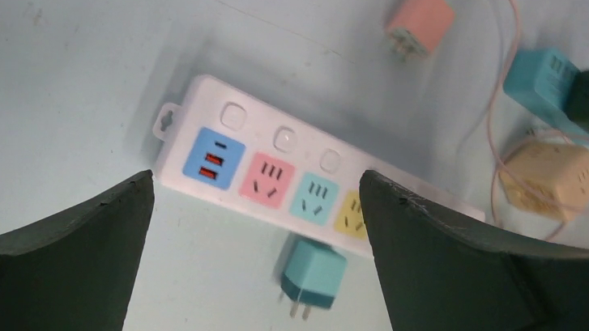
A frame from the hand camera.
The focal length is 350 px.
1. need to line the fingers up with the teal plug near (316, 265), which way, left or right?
Easy: right.
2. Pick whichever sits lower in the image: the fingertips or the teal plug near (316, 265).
The teal plug near (316, 265) is lower in the image.
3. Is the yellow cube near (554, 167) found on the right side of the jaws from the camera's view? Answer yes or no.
Yes
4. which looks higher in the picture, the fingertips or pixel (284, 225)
The fingertips are higher in the picture.
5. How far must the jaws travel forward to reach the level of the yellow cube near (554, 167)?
Estimated 11.0 centimetres.
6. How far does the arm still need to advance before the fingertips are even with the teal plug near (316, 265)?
Still 1.7 centimetres.
